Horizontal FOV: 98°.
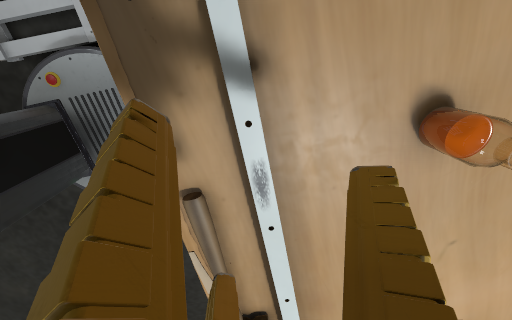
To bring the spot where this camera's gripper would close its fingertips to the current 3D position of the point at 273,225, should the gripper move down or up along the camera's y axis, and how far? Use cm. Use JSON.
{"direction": "down", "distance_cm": 5.3}

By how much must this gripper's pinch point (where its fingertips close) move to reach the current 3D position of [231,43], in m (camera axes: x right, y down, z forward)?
(-0.016, -0.122, 0.053)

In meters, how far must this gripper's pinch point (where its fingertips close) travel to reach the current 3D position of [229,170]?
0.147

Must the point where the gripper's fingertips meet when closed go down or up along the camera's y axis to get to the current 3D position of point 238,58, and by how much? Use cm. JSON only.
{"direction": "up", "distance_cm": 11.2}

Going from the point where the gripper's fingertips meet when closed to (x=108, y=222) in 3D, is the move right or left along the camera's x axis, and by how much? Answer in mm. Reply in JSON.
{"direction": "left", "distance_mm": 28}

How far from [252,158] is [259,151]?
0.010 meters

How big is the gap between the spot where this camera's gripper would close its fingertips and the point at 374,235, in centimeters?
7.2

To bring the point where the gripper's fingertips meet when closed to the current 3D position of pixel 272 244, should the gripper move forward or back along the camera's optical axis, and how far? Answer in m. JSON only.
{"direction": "forward", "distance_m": 0.141}

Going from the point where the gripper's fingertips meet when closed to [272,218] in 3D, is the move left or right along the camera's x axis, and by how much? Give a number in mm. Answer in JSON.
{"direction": "right", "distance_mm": 23}

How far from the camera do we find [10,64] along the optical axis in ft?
3.080

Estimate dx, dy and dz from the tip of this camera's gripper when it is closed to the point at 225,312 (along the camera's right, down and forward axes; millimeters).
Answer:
(-11, 54, -19)

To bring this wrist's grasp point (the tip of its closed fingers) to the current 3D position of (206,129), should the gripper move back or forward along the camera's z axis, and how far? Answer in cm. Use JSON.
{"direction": "forward", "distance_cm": 12.3}

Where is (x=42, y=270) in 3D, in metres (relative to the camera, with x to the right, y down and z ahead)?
(-1.342, 0.695, 1.400)

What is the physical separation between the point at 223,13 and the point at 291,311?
37.7cm

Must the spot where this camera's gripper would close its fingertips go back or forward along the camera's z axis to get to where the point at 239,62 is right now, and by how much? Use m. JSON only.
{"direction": "forward", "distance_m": 0.059}

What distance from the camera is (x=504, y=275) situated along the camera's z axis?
0.364 metres

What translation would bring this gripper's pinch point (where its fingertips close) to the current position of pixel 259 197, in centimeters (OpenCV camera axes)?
(0.8, 1.7, 11.4)

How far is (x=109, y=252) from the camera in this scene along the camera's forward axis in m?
0.045

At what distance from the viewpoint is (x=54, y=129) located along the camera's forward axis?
0.733 metres
